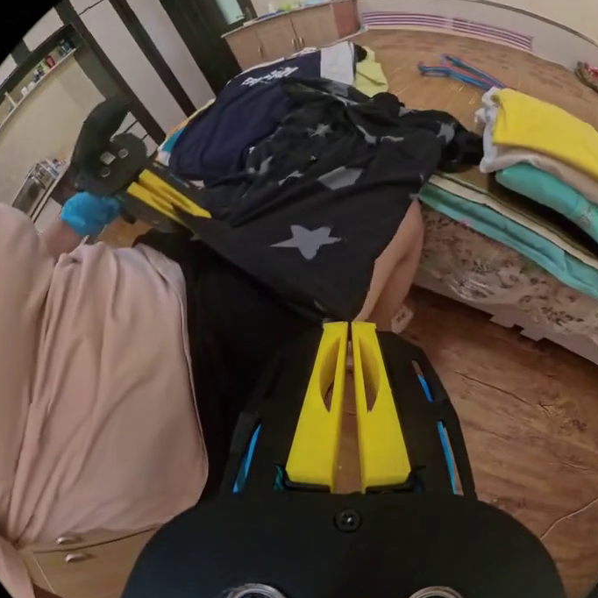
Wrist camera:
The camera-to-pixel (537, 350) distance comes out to 556 mm.
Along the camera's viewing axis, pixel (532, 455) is 435 mm out.
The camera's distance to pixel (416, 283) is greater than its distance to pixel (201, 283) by 465 mm.
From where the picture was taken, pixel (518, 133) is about 200 mm away.
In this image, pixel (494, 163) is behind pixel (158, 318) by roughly 34 mm.
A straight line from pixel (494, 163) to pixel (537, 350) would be 713 mm long.
